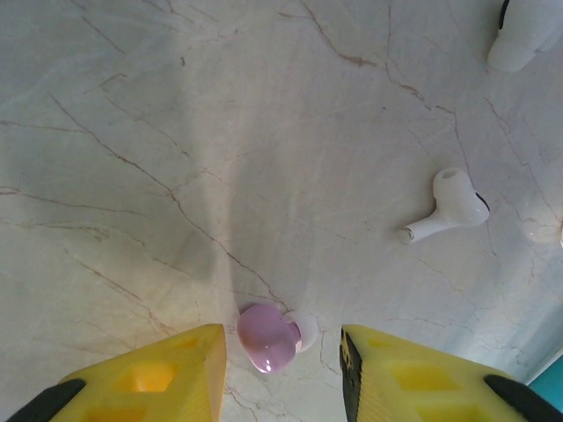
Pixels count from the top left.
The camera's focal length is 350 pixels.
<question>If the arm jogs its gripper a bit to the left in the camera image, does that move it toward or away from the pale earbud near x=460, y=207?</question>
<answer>away from</answer>
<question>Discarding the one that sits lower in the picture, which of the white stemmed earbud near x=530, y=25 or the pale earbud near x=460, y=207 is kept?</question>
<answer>the white stemmed earbud</answer>
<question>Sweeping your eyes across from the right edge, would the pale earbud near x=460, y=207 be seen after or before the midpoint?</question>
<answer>before</answer>
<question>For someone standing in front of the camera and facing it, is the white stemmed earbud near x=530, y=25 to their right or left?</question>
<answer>left</answer>
